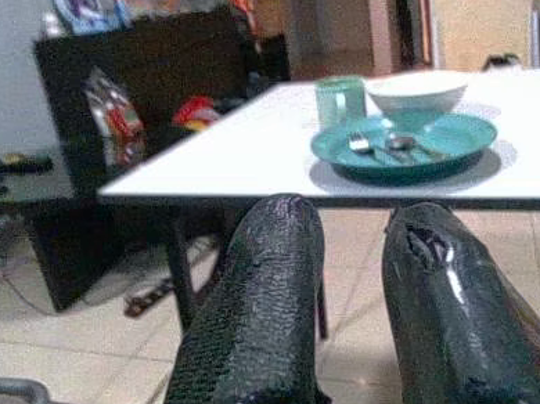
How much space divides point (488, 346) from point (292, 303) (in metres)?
0.02

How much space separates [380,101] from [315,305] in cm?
75.4

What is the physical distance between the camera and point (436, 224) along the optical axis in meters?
0.08

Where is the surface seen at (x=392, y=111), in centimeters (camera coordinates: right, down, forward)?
(17.2, -12.7, 78.0)

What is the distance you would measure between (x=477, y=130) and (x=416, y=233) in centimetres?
64.3

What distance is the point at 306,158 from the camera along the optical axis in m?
0.74

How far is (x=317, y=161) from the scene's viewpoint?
73.2cm

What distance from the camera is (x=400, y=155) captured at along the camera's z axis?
0.69 m

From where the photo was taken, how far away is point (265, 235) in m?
0.08

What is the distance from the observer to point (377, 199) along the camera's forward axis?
1.939ft

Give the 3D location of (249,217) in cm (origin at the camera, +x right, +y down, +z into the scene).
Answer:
(-0.3, 0.2, 8.6)

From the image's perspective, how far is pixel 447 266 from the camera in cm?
7.2

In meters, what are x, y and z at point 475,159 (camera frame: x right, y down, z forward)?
(0.234, -0.048, 0.626)

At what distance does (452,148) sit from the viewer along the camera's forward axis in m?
0.67

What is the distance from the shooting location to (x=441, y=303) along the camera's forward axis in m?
0.07
